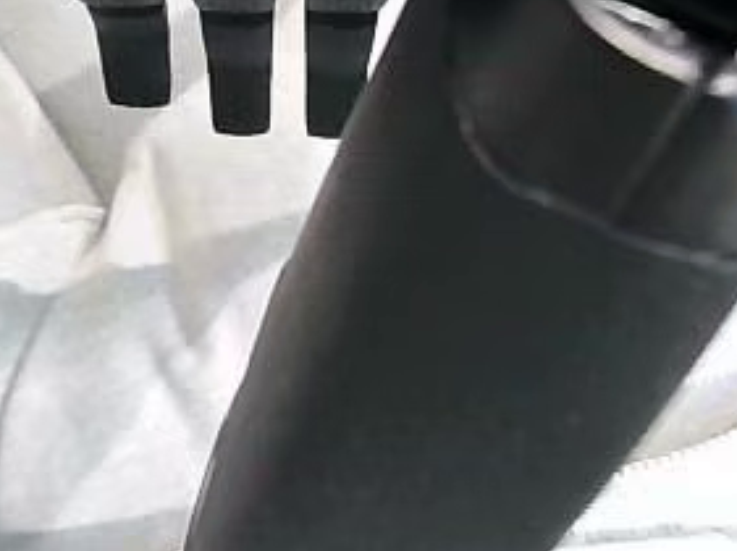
Which sits in front relative to the camera, the spot at pixel (x=533, y=526) or the spot at pixel (x=98, y=494)?
spot at pixel (x=533, y=526)
Check: the spot at pixel (x=35, y=408) nearer than 500 millimeters to camera? Answer yes or no.
yes
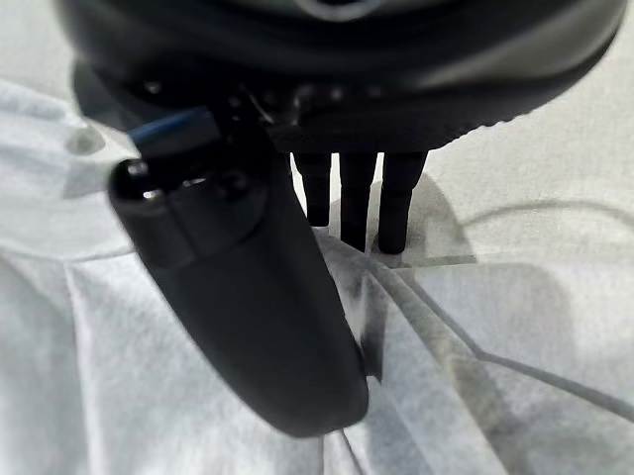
Which sits in front relative to the camera, the spot at pixel (x=453, y=275) or the spot at pixel (x=293, y=150)?
spot at pixel (x=293, y=150)
Check: the spot at pixel (x=418, y=460) nearer than 60 millimeters to camera? Answer yes or no.
no
